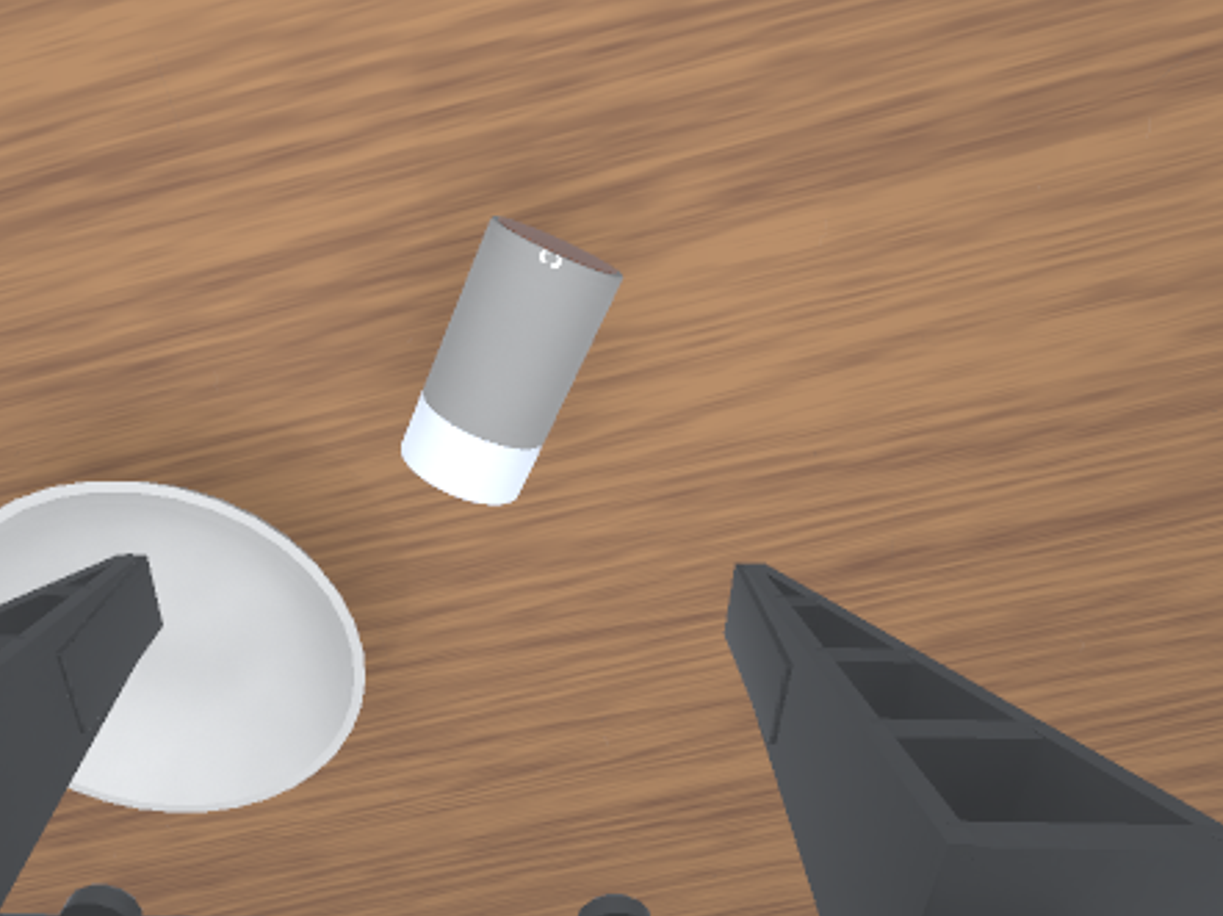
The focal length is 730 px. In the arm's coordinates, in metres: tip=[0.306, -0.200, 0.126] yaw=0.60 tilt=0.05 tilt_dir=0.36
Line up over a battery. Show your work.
Battery: pixel (507, 361)
Spot straight below the gripper: (456, 409)
Error right in the picture ≈ 0.012 m
Error up in the picture ≈ 0.012 m
Picture right, in the arm's axes = (cos(yaw), sin(yaw)) = (cos(0.60), sin(0.60)) = (0.825, 0.565)
Picture up, in the arm's axes = (-sin(yaw), cos(yaw)) = (-0.565, 0.825)
Move = error right × picture right + error up × picture up = 0.012 × (0.825, 0.565) + 0.012 × (-0.565, 0.825) = (0.003, 0.017) m
New position = tip + move = (0.306, -0.200) + (0.003, 0.017) = (0.309, -0.183) m
Distance to move = √(0.003² + 0.017²) = 0.017 m
Lined up already (within 0.02 m)? 0.017 < 0.02, so yes
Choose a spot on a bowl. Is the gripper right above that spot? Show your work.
Bowl: pixel (219, 654)
Spot straight below the gripper: (456, 409)
Error right in the picture ≈ -0.076 m
Error up in the picture ≈ -0.092 m
Picture right, in the arm's axes = (cos(yaw), sin(yaw)) = (cos(0.60), sin(0.60)) = (0.825, 0.565)
Picture up, in the arm's axes = (-sin(yaw), cos(yaw)) = (-0.565, 0.825)
Move = error right × picture right + error up × picture up = -0.076 × (0.825, 0.565) + (-0.092) × (-0.565, 0.825) = (-0.011, -0.119) m
New position = tip + move = (0.306, -0.200) + (-0.011, -0.119) = (0.295, -0.319) m
Distance to move = √((-0.011)² + (-0.119)²) = 0.120 m
Lined up (within 0.02 m)? 0.120 ≥ 0.02, so no
